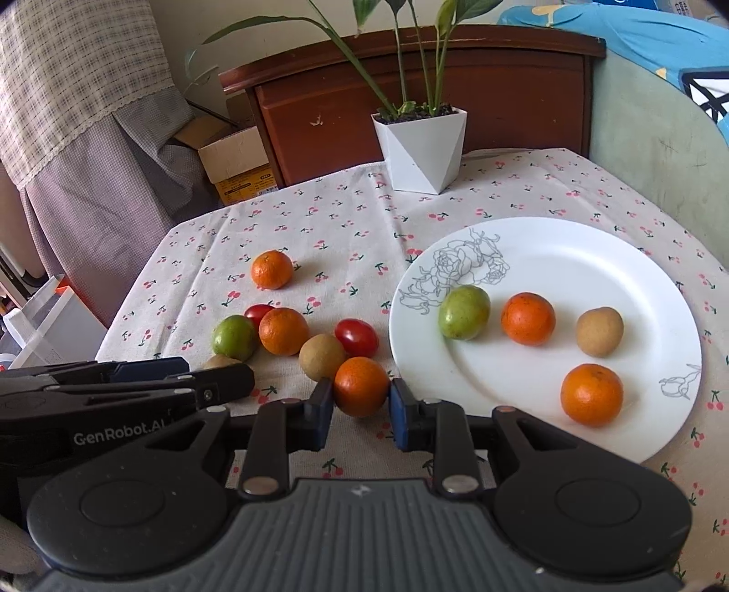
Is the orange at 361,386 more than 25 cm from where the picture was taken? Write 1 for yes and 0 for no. 0
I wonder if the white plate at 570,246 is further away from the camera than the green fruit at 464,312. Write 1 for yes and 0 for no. 1
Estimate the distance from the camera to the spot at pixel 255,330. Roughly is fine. Relative to the camera, the spot at pixel 255,330 sits at a depth of 21 cm.
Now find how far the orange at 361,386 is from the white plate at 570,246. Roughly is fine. distance from the white plate at 570,246 to the orange at 361,386 is roughly 20 cm
